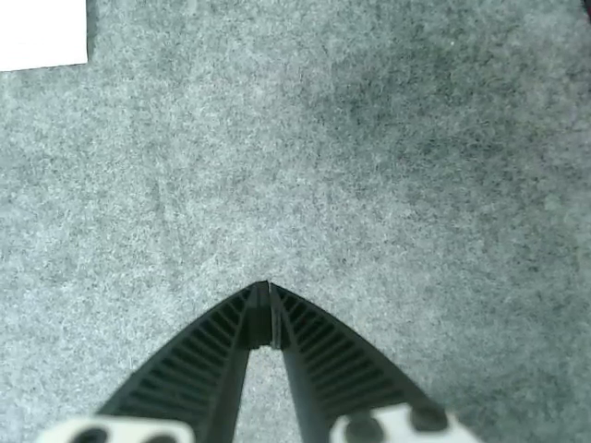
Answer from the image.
Prompt: Using depth, how far is the surface at (326, 197) from the surface at (26, 232)? No need to be exact.
Response: ~6 in

Prompt: Using depth, how far is the surface at (390, 255) from the surface at (124, 254)? No need to be exact.
Response: ~5 in

Prompt: Using depth, how far is the surface at (299, 243) from the surface at (261, 264)? No need to be exact.
Response: ~1 in

